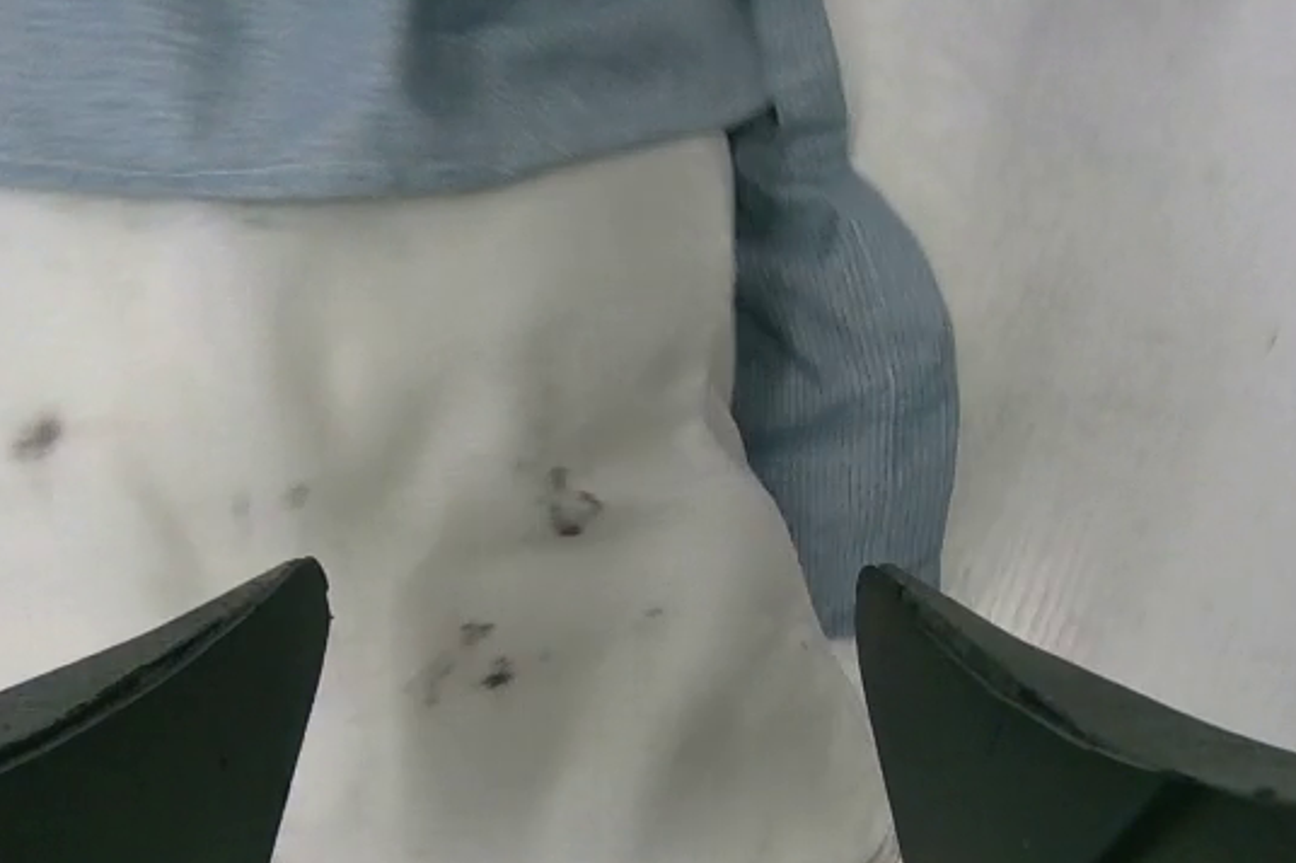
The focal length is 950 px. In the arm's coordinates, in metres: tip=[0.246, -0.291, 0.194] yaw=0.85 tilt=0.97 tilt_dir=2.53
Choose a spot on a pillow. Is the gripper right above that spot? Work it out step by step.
Pillow: at (136, 402)
Going straight down, the gripper lands at: (646, 573)
Offset right in the image: about -0.094 m
Offset up in the image: about 0.032 m
Image right, in the arm's axes = (cos(yaw), sin(yaw)) = (cos(0.85), sin(0.85)) = (0.660, 0.751)
Image up, in the arm's axes = (-sin(yaw), cos(yaw)) = (-0.751, 0.660)
Move = offset right * image right + offset up * image up = -0.094 * (0.660, 0.751) + 0.032 * (-0.751, 0.660) = (-0.086, -0.049) m
New position = tip + move = (0.246, -0.291) + (-0.086, -0.049) = (0.160, -0.340) m
Distance to move = sqrt((-0.086)^2 + (-0.049)^2) = 0.099 m
Lined up (within 0.02 m)? 0.099 >= 0.02, so no
